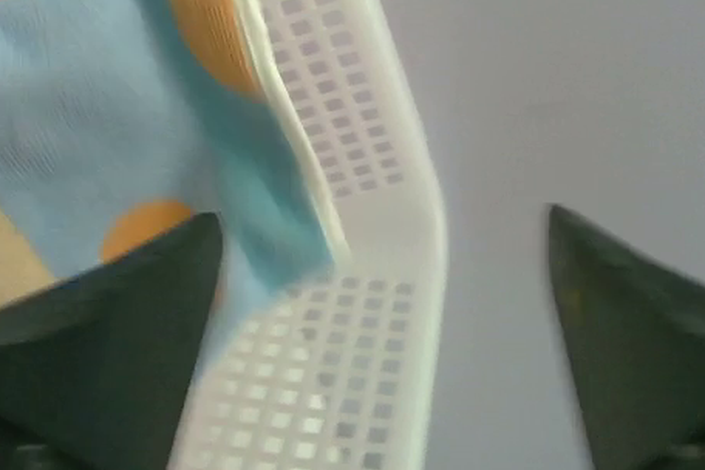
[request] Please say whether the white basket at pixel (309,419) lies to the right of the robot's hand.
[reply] no
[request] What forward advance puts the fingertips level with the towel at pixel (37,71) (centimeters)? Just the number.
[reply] 3.7
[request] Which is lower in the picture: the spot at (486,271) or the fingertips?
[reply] the spot at (486,271)
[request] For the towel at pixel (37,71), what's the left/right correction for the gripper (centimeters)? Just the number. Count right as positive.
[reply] -9.2
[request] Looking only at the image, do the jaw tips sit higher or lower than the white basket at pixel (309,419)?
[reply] higher
